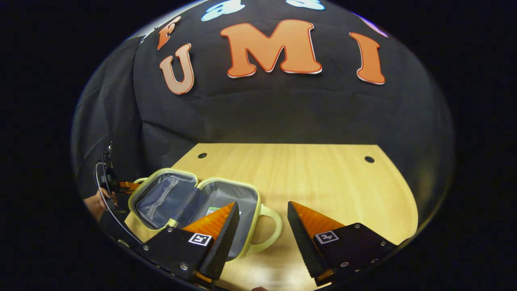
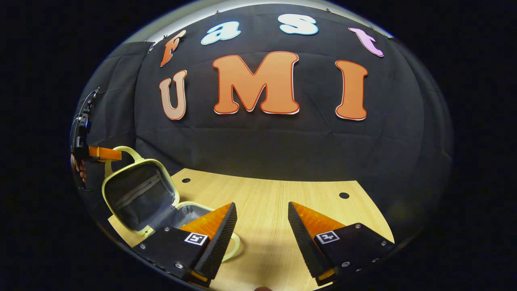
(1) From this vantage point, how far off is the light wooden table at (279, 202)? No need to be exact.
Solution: 481 millimetres
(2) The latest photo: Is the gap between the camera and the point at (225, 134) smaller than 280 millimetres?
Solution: nope
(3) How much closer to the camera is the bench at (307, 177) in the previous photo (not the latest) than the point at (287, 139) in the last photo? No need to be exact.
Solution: 108 millimetres
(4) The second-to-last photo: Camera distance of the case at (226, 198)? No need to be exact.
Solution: 382 millimetres
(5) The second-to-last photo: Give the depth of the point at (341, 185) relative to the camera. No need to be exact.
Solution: 364 millimetres
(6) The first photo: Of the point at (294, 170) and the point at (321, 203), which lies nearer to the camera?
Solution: the point at (321, 203)
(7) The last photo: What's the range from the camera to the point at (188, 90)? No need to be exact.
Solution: 509 millimetres
